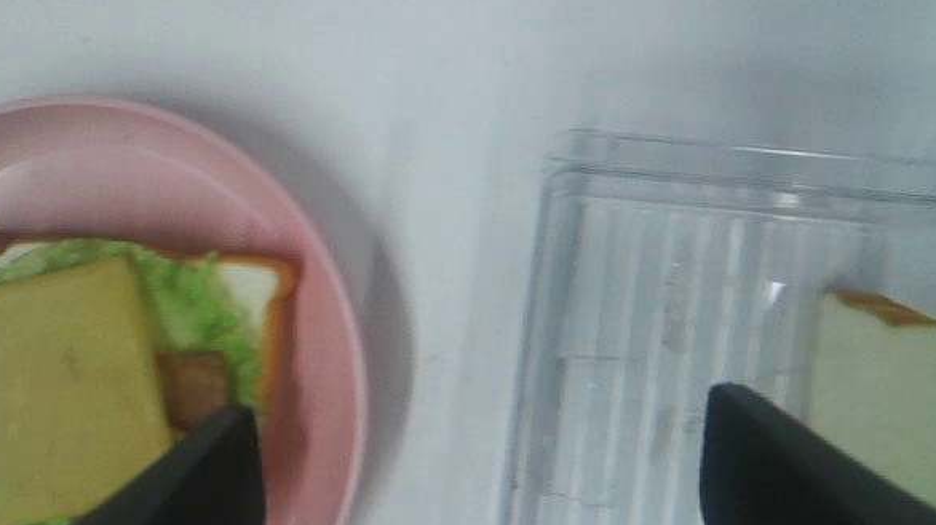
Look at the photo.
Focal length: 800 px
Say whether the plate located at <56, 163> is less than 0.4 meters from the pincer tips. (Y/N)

Y

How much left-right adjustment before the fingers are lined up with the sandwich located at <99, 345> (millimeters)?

left 118 millimeters

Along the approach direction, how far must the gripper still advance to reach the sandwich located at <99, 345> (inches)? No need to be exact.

~5 inches

